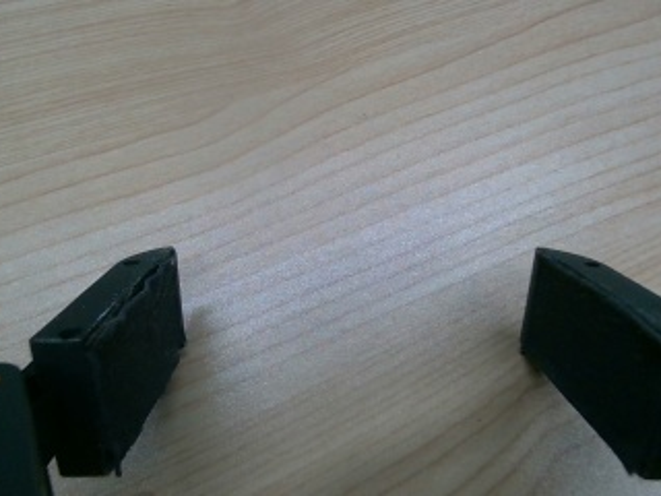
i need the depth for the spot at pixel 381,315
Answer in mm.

Approx. 106 millimetres

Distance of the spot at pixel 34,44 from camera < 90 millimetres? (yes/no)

No

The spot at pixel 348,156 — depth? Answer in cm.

Approx. 12.8 centimetres

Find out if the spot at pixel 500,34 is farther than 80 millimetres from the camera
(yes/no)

Yes

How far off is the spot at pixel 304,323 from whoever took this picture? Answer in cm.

Approx. 10.4 centimetres

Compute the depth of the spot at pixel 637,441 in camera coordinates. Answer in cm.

Approx. 6.6 centimetres

